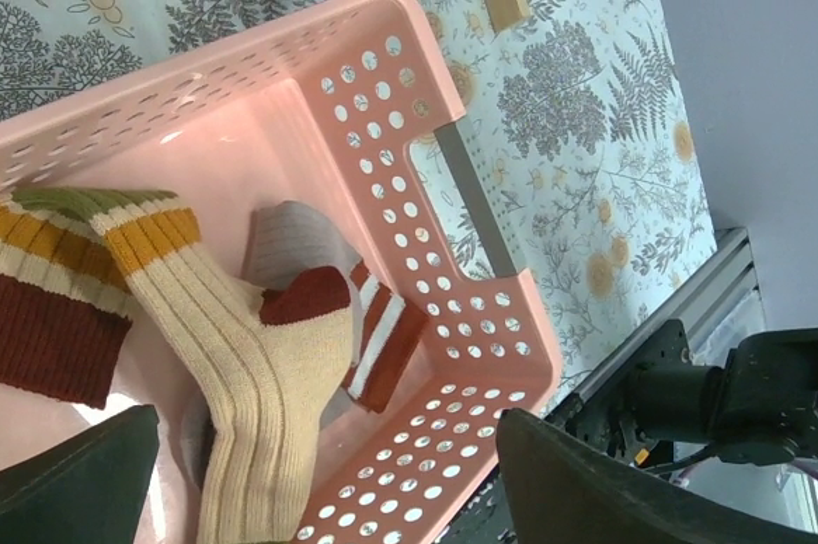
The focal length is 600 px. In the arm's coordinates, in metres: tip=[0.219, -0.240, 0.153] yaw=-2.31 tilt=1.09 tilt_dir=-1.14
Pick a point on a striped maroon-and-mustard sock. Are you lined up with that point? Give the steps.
Striped maroon-and-mustard sock: pixel (41, 300)
Where the gripper would land, going straight down: (135, 405)
Gap right in the image ≈ -0.042 m
Gap up in the image ≈ 0.042 m
Image right, in the arm's axes = (cos(yaw), sin(yaw)) = (cos(-2.31), sin(-2.31)) = (-0.674, -0.739)
Image up, in the arm's axes = (-sin(yaw), cos(yaw)) = (0.739, -0.674)
Move = gap right × image right + gap up × image up = -0.042 × (-0.674, -0.739) + 0.042 × (0.739, -0.674) = (0.059, 0.003) m
Target = tip + move = (0.219, -0.240) + (0.059, 0.003) = (0.278, -0.237) m
Distance to move = √(0.059² + 0.003²) = 0.059 m
Lined up (within 0.02 m)? 0.059 ≥ 0.02, so no
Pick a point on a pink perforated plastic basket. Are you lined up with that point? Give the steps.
Pink perforated plastic basket: pixel (469, 265)
Where the gripper would land, going straight down: (135, 405)
Gap right in the image ≈ 0.163 m
Gap up in the image ≈ 0.075 m
Image right, in the arm's axes = (cos(yaw), sin(yaw)) = (cos(-2.31), sin(-2.31)) = (-0.674, -0.739)
Image up, in the arm's axes = (-sin(yaw), cos(yaw)) = (0.739, -0.674)
Move = gap right × image right + gap up × image up = 0.163 × (-0.674, -0.739) + 0.075 × (0.739, -0.674) = (-0.054, -0.171) m
Target = tip + move = (0.219, -0.240) + (-0.054, -0.171) = (0.165, -0.411) m
Distance to move = √((-0.054)² + (-0.171)²) = 0.179 m
Lined up (within 0.02 m)? 0.179 ≥ 0.02, so no
